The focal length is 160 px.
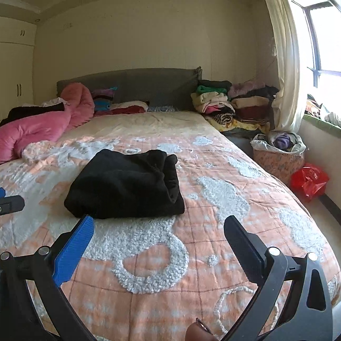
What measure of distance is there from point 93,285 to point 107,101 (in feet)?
6.52

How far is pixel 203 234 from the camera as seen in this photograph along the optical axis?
22.6cm

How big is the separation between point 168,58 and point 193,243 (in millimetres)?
2407

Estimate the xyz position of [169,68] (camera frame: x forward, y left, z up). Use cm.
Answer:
(192.4, -1.4, 141.2)

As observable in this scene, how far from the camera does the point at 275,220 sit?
0.25 metres

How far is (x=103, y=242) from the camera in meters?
0.21

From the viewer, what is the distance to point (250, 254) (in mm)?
68

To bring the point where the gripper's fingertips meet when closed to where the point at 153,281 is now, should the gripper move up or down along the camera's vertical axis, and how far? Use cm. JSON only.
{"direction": "down", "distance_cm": 9.5}

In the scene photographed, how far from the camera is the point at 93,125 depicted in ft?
3.78

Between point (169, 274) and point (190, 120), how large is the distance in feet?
3.86

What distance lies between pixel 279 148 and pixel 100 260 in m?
1.47

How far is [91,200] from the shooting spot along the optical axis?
230mm

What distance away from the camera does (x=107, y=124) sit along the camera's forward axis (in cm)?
113.4

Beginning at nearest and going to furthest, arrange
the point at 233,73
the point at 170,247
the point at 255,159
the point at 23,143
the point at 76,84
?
the point at 170,247, the point at 23,143, the point at 255,159, the point at 76,84, the point at 233,73

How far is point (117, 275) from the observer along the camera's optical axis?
6.41 inches

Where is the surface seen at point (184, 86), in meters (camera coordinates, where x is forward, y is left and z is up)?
(1.898, -0.198, 1.102)

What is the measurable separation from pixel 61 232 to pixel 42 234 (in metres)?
0.04

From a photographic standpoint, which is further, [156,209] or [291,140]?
[291,140]

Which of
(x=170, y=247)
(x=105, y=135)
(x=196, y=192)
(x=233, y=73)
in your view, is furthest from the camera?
(x=233, y=73)

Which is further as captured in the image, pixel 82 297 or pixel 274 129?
pixel 274 129

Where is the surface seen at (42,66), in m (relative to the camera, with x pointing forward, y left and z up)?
(1.689, 2.196, 1.868)

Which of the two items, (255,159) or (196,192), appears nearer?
(196,192)

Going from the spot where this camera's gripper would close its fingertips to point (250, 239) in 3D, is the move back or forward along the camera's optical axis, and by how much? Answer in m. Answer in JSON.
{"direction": "back", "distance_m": 0.054}

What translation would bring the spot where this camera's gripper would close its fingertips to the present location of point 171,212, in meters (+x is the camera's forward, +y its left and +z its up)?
(0.125, -0.010, -0.030)

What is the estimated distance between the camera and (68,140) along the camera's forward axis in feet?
2.19

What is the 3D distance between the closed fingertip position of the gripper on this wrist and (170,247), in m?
0.10

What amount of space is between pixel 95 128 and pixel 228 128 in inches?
48.66
